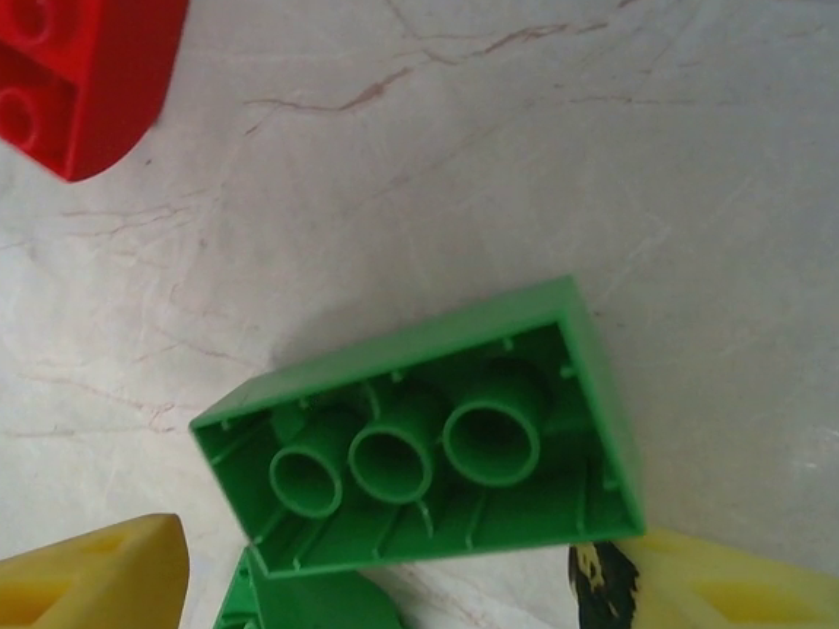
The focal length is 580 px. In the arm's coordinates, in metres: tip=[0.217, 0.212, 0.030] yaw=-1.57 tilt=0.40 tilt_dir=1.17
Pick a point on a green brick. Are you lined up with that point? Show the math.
Green brick: at (460, 434)
Going straight down, the gripper lands at: (377, 543)
Error right in the picture: about 0.013 m
Error up in the picture: about 0.022 m
Picture right, in the arm's axes = (cos(yaw), sin(yaw)) = (cos(-1.57), sin(-1.57)) = (0.001, -1.000)
Picture up, in the arm's axes = (-sin(yaw), cos(yaw)) = (1.000, 0.001)
Move = error right * picture right + error up * picture up = 0.013 * (0.001, -1.000) + 0.022 * (1.000, 0.001) = (0.022, -0.013) m
Target = tip + move = (0.217, 0.212) + (0.022, -0.013) = (0.239, 0.199) m
Length of the move = sqrt(0.022^2 + (-0.013)^2) = 0.026 m
Lined up (within 0.02 m)? 0.026 >= 0.02, so no
